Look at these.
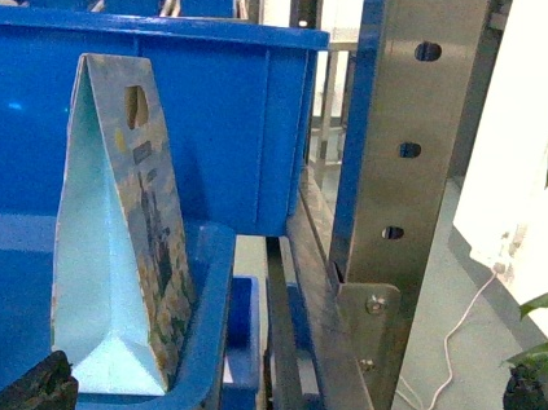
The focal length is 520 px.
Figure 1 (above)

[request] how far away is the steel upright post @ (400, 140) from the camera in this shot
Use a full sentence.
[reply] The steel upright post @ (400, 140) appears at a camera distance of 11.9 inches.
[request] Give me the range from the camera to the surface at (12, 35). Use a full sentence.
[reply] From the lens, the surface at (12, 35) is about 16.0 inches away.
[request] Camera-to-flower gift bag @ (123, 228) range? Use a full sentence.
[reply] The estimated depth of the flower gift bag @ (123, 228) from the camera is 10.0 inches.
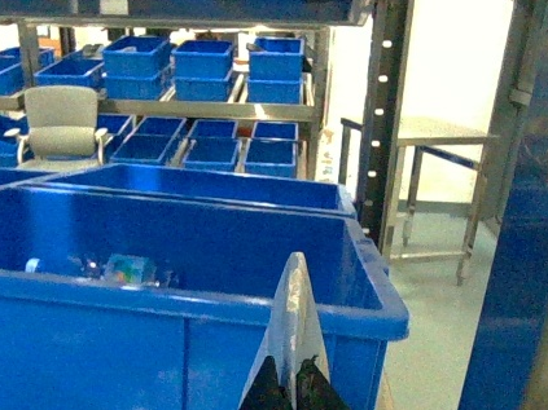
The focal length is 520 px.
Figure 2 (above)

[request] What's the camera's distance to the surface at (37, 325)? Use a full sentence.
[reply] The surface at (37, 325) is at a depth of 13.4 inches.
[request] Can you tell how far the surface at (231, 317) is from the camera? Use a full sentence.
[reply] The photo places the surface at (231, 317) at a depth of 12.7 inches.
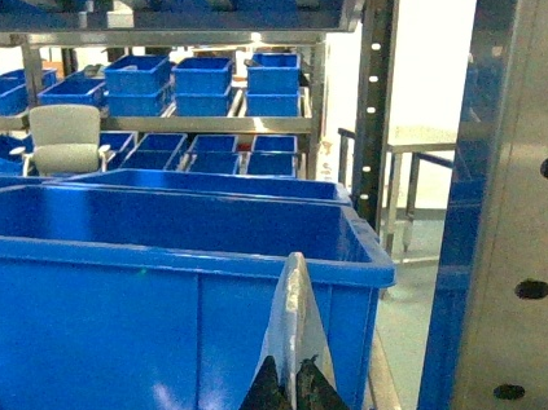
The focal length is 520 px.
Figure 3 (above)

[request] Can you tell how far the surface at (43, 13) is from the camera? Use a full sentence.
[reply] The photo places the surface at (43, 13) at a depth of 37.2 inches.
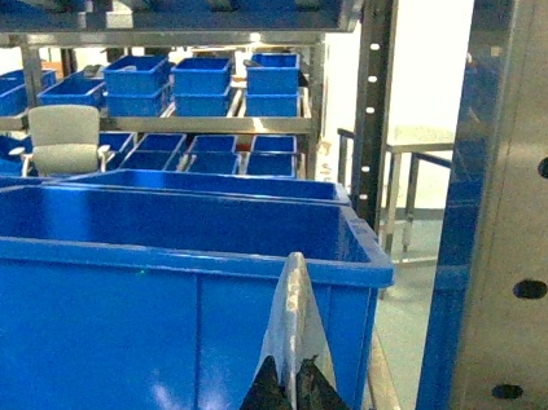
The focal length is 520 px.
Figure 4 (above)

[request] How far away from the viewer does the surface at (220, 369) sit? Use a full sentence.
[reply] The photo places the surface at (220, 369) at a depth of 15.5 inches.
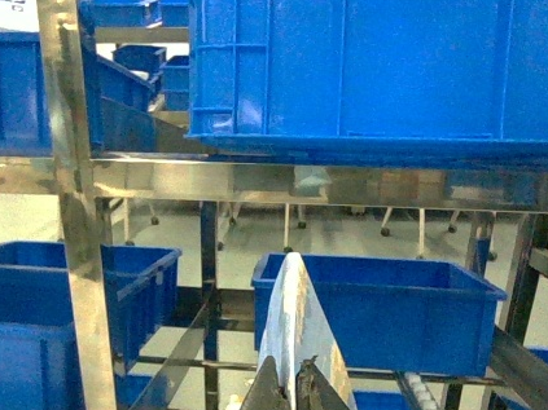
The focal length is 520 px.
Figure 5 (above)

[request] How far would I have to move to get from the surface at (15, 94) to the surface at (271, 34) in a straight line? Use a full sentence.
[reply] The direct distance between the surface at (15, 94) and the surface at (271, 34) works out to 20.0 inches.
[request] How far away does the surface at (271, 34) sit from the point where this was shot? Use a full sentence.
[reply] The camera's distance to the surface at (271, 34) comes out to 18.3 inches.
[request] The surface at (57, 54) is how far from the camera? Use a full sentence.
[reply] The surface at (57, 54) appears at a camera distance of 18.3 inches.
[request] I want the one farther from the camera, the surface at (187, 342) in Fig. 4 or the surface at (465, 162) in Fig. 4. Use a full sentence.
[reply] Of the two, the surface at (187, 342) in Fig. 4 and the surface at (465, 162) in Fig. 4, the farther is the surface at (187, 342) in Fig. 4.
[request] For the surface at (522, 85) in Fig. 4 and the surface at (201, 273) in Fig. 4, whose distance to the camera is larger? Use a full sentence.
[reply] Between the surface at (522, 85) in Fig. 4 and the surface at (201, 273) in Fig. 4, the one lying at greater depth is the surface at (201, 273) in Fig. 4.
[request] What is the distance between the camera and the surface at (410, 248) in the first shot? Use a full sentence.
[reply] From where the picture was taken, the surface at (410, 248) in the first shot is about 13.1 inches away.
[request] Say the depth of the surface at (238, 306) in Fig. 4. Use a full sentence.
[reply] The z-distance from the camera to the surface at (238, 306) in Fig. 4 is 15.1 inches.
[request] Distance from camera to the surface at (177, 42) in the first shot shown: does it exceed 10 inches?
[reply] yes
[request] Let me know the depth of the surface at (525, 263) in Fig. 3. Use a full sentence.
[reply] Looking through the camera, the surface at (525, 263) in Fig. 3 is about 8.2 inches away.
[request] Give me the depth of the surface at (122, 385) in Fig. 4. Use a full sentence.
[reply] The surface at (122, 385) in Fig. 4 lies at roughly 15.9 inches from the camera.
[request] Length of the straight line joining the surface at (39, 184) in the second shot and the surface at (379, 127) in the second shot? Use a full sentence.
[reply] The actual distance between the surface at (39, 184) in the second shot and the surface at (379, 127) in the second shot is close to 19.5 inches.
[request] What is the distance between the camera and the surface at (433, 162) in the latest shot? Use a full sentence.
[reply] In camera coordinates, the surface at (433, 162) in the latest shot has a depth of 20.1 inches.
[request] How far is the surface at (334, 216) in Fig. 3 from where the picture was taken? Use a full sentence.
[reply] The depth of the surface at (334, 216) in Fig. 3 is 28.2 inches.
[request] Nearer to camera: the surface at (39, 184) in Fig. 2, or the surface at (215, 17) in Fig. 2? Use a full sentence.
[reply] Between the surface at (215, 17) in Fig. 2 and the surface at (39, 184) in Fig. 2, the nearer to the camera turns out to be the surface at (39, 184) in Fig. 2.
